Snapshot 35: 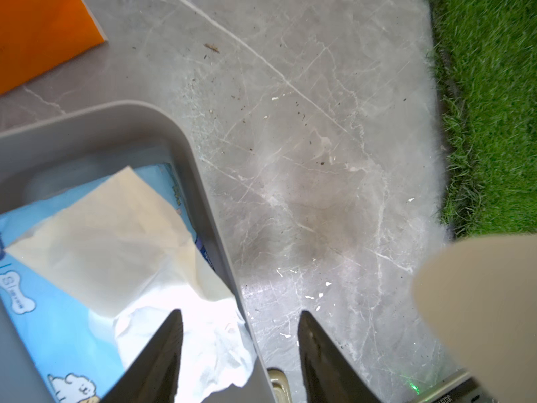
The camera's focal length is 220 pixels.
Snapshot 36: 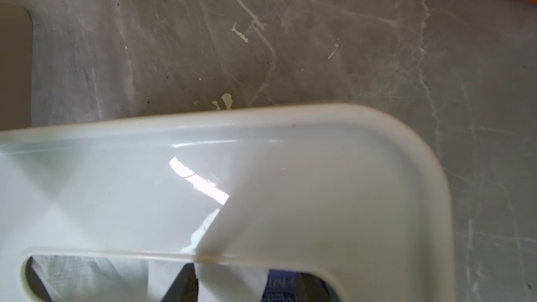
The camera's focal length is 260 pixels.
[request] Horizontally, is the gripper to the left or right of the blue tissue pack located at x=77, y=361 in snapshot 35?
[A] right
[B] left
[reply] [A]
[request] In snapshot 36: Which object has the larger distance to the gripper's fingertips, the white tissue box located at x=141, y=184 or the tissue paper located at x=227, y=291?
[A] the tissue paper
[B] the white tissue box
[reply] [B]
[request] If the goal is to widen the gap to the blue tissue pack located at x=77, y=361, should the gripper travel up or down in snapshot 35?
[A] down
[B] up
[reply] [B]
